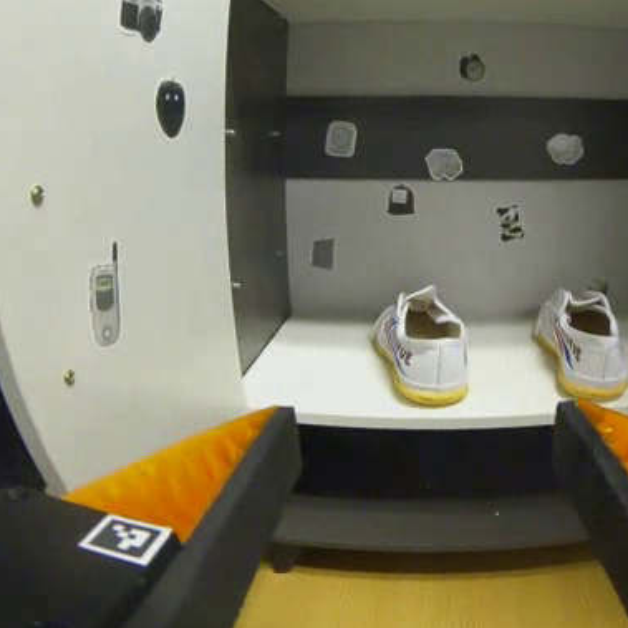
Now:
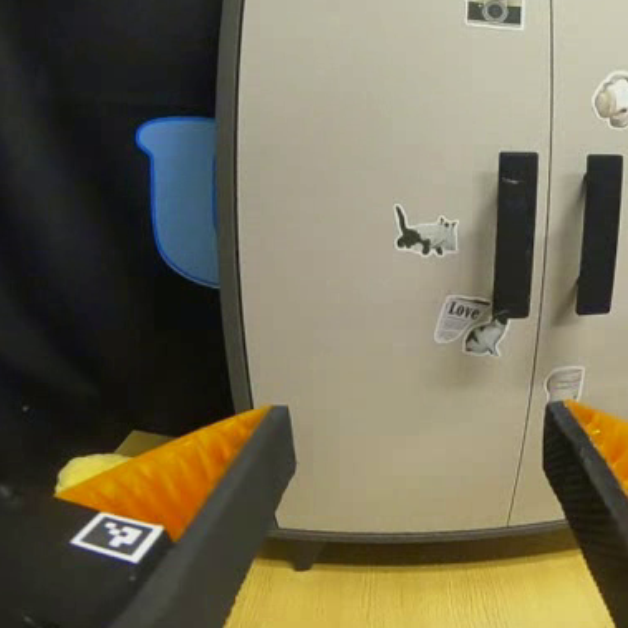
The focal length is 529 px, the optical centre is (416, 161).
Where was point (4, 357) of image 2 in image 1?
hidden
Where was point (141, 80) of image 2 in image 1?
hidden
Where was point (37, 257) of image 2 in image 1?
hidden
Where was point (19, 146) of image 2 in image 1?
hidden
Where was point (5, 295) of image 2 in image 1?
hidden
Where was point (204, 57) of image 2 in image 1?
hidden
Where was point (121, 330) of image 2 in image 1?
hidden
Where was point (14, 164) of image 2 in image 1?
hidden
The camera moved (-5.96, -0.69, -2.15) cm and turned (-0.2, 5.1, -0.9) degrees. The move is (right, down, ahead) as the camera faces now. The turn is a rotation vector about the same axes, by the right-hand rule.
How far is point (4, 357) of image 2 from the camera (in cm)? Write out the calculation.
Same point in image 1: hidden, so can't triangulate
Estimated depth: about 70.1 cm
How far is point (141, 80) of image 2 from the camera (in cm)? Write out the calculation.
Same point in image 1: hidden, so can't triangulate
Estimated depth: about 79.6 cm
